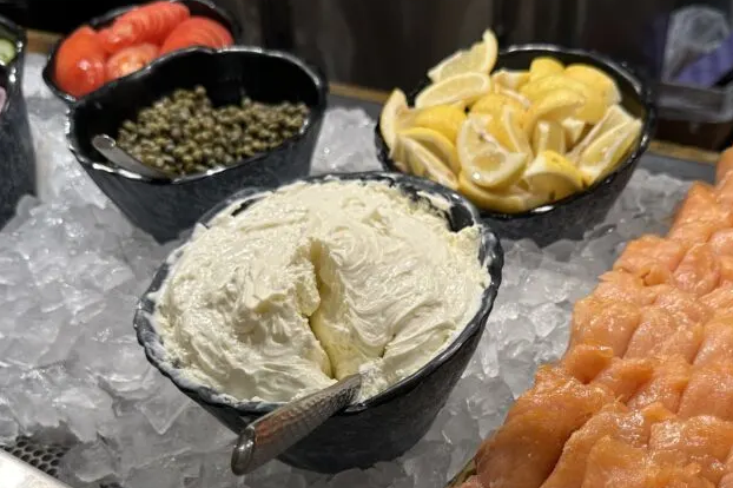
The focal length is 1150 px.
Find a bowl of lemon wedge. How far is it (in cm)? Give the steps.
Pixel: (523, 134)
Edge pixels: (376, 127), (647, 142)
Apparent span = sqrt((647 - 376)^2 + (142 - 127)^2) = 271 px
Physical span: about 16.1 cm
Depth = focal length * physical span / apparent span = 1150 * 16.1 / 271 = 68.3 cm
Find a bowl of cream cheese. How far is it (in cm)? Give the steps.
Pixel: (325, 309)
Edge pixels: (138, 338), (500, 281)
Apparent span = sqrt((500 - 138)^2 + (338 - 281)^2) = 366 px
Physical span: about 17.6 cm
Depth = focal length * physical span / apparent span = 1150 * 17.6 / 366 = 55.3 cm
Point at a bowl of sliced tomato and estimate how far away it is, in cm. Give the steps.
Pixel: (134, 41)
Edge pixels: (43, 76), (225, 12)
Apparent span = sqrt((225 - 43)^2 + (76 - 12)^2) = 193 px
Physical span: about 15.3 cm
Depth = focal length * physical span / apparent span = 1150 * 15.3 / 193 = 91.2 cm
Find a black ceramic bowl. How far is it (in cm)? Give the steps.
Pixel: (381, 410)
Edge pixels: (199, 403), (493, 305)
Apparent span = sqrt((493 - 199)^2 + (403 - 305)^2) = 310 px
Physical span: about 14.5 cm
Depth = focal length * physical span / apparent span = 1150 * 14.5 / 310 = 53.8 cm
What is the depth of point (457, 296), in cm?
55.6
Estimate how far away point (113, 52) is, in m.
0.897
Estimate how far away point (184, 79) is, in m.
0.770
